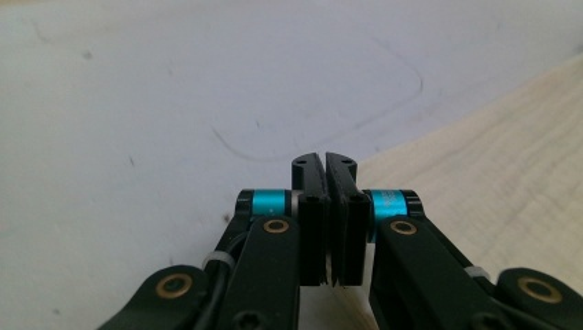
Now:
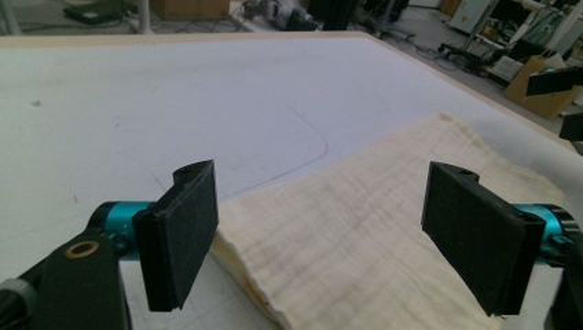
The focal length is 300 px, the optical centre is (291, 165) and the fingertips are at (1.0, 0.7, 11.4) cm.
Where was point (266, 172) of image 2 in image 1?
[347, 119]
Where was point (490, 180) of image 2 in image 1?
out of view
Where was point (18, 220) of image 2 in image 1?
[78, 187]
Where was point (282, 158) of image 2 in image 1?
[366, 101]
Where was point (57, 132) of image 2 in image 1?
[108, 86]
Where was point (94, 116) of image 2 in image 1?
[145, 65]
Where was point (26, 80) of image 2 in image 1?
[76, 31]
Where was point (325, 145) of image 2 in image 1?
[419, 79]
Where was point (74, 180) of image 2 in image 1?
[130, 141]
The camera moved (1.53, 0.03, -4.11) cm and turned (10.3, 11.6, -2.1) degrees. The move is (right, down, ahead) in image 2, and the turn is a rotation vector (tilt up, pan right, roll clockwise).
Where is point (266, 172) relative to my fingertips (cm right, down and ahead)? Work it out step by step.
In image 1: (347, 119)
Lens distortion: small
With the camera's turn undone = (347, 119) rotated by (-10.3, -11.6, 2.1) degrees = (286, 175)
Disparity in x = 286 − 266 = 20 px
Pixels from centre = 286 − 291 = -5 px
Depth = (focal length × move right − pixels from centre × move ahead) ÷ disparity = (300 × 1.53 − (-5) × (-4.11)) ÷ 20 = (459 − 20.55) ÷ 20 = 438.45 ÷ 20 = 21.9 cm
Right of the camera = (x − centre x) × depth ÷ focal length = (266 − 291) × 21.9 ÷ 300 = -1.8 cm
Down from the camera = (y − centre y) × depth ÷ focal length = (172 − 165) × 21.9 ÷ 300 = 0.5 cm
Offset = (right, down, depth) − fingertips = (-1.8, 0.5, 21.9) − (1.0, 0.7, 11.4) = (-2.8, -0.2, 10.5) cm
Is that point where the fingertips would close? no
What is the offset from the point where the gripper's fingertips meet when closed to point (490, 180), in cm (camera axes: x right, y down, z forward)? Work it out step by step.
In image 1: out of view, so can't triangulate
Depth ≈ 28.4 cm
Right of the camera ≈ 19.0 cm
Down from the camera ≈ 1.5 cm
Offset = (right, down, depth) − fingertips = (19.0, 1.5, 28.4) − (1.0, 0.7, 11.4) = (18.0, 0.8, 17.0) cm
Is that point where the fingertips would close? no
